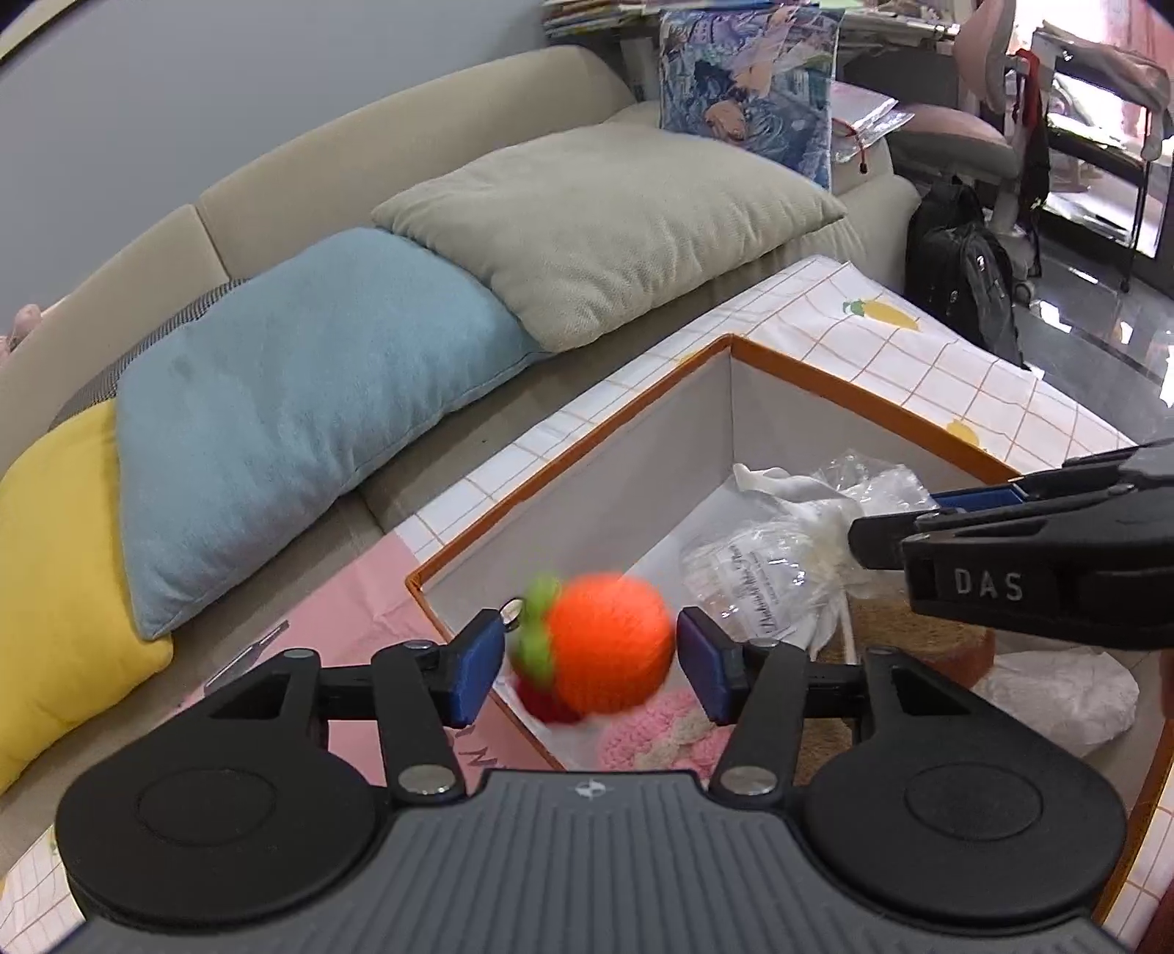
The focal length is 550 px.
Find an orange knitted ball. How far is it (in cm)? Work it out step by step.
Position in the image: (613, 643)
Edge pixels: (551, 650), (674, 635)
Size in the image = √((674 − 551)² + (650 − 635)²) = 124 px
Real size ≈ 3.1 cm
Distance = focal length × real size ÷ size in the image = 550 × 3.1 ÷ 124 = 13.8 cm
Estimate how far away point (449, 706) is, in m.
0.094
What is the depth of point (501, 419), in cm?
49.0
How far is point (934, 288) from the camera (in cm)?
72.0
